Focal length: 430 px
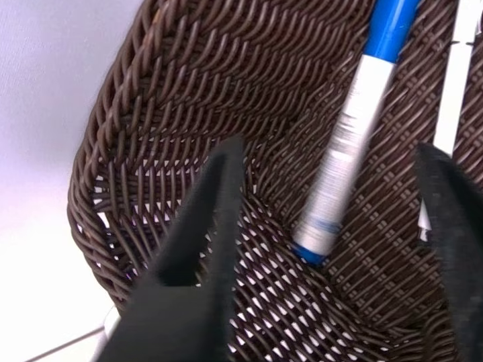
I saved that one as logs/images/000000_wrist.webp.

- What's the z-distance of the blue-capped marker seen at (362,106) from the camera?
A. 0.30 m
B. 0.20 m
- B. 0.20 m
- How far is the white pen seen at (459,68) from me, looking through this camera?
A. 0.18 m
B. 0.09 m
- A. 0.18 m
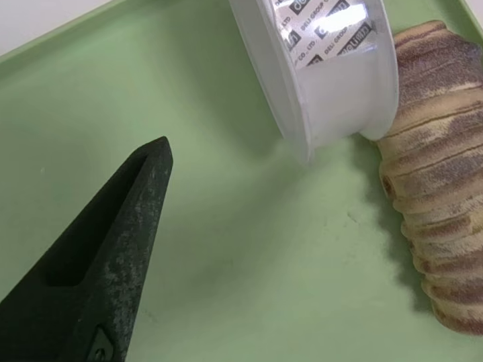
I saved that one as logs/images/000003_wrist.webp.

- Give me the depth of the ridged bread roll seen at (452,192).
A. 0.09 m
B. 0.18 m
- B. 0.18 m
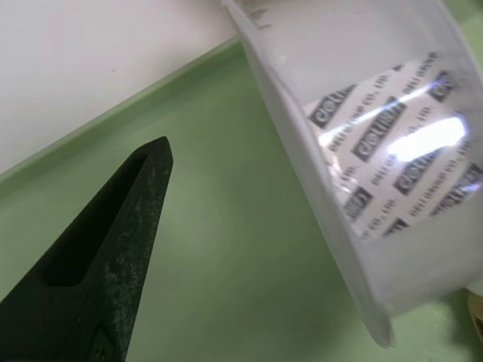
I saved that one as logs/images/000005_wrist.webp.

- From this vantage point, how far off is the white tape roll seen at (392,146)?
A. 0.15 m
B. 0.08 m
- B. 0.08 m
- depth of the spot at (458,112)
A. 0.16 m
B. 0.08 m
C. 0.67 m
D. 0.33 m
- B. 0.08 m
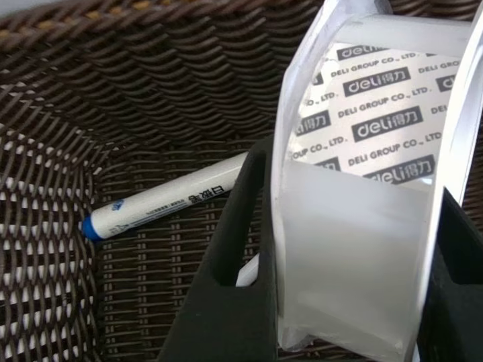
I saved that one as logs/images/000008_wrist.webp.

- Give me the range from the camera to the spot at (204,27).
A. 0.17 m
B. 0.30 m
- A. 0.17 m
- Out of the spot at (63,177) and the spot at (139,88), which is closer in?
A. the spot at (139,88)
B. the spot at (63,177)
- A. the spot at (139,88)
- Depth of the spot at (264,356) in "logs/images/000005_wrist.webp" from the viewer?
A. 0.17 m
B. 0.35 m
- A. 0.17 m
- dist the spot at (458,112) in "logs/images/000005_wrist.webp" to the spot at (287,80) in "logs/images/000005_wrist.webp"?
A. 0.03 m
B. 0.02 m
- A. 0.03 m
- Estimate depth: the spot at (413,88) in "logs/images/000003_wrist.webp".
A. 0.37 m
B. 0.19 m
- B. 0.19 m
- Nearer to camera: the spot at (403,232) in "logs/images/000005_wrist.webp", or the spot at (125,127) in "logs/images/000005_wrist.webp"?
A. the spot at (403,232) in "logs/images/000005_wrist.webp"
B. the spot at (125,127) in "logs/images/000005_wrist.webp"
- A. the spot at (403,232) in "logs/images/000005_wrist.webp"
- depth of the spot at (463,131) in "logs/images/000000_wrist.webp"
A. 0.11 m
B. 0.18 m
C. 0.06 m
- B. 0.18 m
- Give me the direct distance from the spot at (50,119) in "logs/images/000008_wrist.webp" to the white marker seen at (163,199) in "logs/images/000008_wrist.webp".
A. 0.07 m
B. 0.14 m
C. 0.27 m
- A. 0.07 m
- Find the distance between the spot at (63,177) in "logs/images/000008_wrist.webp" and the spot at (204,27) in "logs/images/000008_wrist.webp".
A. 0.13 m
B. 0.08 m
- A. 0.13 m
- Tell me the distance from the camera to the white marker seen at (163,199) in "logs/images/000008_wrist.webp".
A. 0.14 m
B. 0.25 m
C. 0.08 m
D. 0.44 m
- B. 0.25 m
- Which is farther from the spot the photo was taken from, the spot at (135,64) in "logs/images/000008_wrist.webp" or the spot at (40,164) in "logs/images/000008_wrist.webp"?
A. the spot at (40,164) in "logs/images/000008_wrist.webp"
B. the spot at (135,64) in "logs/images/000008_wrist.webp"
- A. the spot at (40,164) in "logs/images/000008_wrist.webp"
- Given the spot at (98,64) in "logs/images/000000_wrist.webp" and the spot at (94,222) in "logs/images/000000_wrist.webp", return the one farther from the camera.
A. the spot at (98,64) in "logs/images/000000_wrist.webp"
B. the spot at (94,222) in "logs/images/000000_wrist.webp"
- B. the spot at (94,222) in "logs/images/000000_wrist.webp"
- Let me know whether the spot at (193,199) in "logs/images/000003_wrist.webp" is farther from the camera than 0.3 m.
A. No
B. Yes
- A. No
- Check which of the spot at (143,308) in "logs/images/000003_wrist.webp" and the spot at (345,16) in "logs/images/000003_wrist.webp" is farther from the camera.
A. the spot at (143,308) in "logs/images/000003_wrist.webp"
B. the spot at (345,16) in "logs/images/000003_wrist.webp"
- A. the spot at (143,308) in "logs/images/000003_wrist.webp"
